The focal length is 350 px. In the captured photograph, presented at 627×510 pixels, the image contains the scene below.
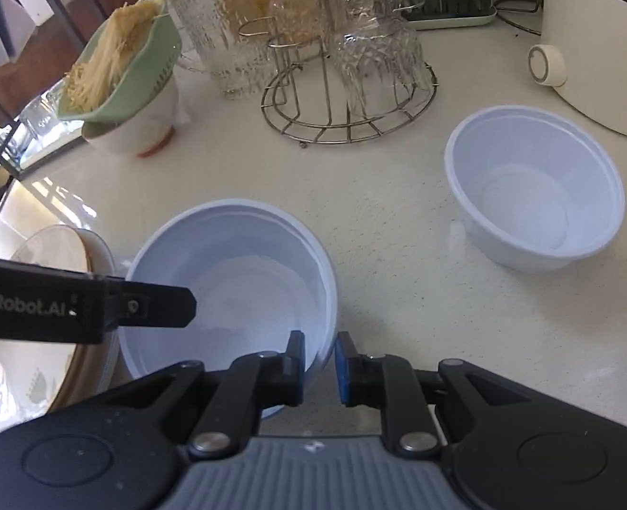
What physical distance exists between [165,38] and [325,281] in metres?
0.272

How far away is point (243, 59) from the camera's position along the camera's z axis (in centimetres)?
31.5

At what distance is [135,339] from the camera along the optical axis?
0.152m

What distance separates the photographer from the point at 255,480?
1.83 inches

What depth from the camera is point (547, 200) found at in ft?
0.674

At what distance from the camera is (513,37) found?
312 millimetres

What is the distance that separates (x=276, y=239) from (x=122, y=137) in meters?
0.223

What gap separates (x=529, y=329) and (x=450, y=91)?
22.1 cm

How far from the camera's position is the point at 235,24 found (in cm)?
28.5

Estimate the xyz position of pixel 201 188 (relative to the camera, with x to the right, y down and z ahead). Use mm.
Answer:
(-97, -57, 291)

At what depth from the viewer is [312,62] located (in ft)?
1.129

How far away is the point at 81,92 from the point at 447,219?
35.9 cm

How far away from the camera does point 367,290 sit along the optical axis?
0.210m

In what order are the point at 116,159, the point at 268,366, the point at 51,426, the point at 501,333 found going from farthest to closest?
the point at 116,159 → the point at 501,333 → the point at 268,366 → the point at 51,426

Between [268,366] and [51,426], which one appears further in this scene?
[268,366]

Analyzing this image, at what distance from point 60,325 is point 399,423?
0.092 meters

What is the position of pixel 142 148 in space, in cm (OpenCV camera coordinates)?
(-17.4, -10.8, 31.7)

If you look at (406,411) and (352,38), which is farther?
(352,38)

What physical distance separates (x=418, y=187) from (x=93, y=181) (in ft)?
1.173

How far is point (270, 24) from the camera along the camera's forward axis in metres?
0.278

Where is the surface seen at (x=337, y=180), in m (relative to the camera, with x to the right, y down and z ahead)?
(0.018, -0.055, 0.257)

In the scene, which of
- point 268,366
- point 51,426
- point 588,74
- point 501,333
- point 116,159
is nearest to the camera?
point 51,426

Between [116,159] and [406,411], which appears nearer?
[406,411]
